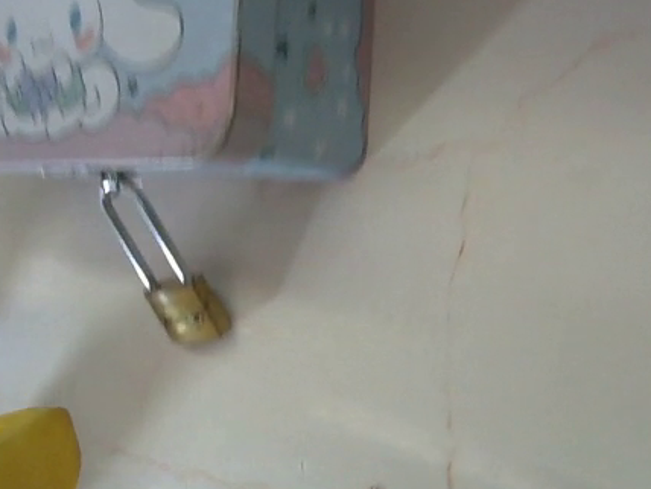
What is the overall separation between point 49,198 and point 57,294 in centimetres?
5.0

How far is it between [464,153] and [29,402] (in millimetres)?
267

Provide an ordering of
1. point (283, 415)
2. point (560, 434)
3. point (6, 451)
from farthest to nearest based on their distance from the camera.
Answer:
point (283, 415) > point (560, 434) > point (6, 451)

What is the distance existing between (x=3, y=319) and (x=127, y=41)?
0.228 m

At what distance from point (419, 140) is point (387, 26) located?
4.4 centimetres

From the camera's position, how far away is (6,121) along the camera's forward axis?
206mm

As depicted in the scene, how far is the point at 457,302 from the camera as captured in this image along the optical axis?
195 millimetres

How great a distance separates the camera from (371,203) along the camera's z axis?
8.37 inches

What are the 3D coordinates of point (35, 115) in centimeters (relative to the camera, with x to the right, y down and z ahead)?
(-9.4, -4.2, 19.7)

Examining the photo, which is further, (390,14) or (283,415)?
(283,415)

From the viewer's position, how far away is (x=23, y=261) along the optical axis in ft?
1.084

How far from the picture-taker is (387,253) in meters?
0.209

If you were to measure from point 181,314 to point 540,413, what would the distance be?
0.138 meters

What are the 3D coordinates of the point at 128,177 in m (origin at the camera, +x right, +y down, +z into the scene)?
(-0.072, -0.025, 0.224)

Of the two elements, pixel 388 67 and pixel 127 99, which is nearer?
pixel 127 99

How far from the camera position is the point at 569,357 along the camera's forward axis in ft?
0.575

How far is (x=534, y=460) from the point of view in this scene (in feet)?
0.595

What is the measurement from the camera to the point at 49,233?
318mm

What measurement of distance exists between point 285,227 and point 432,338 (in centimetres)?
7.2

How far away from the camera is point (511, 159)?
18.4cm

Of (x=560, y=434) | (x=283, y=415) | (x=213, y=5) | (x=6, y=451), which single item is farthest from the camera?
(x=283, y=415)

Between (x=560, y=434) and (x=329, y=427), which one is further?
(x=329, y=427)

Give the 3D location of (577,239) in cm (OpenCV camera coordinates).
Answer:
(7.5, -0.1, 17.4)
